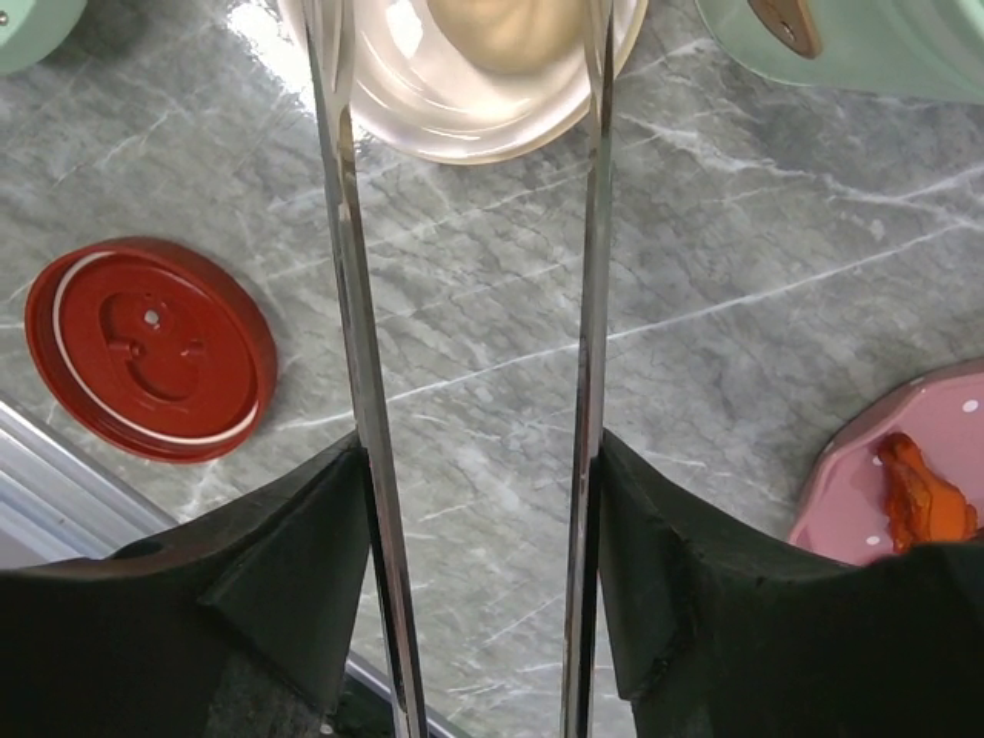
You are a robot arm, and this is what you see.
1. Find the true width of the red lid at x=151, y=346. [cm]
11.6 cm
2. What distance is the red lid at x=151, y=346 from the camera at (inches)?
11.7 in
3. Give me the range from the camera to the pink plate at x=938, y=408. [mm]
268 mm
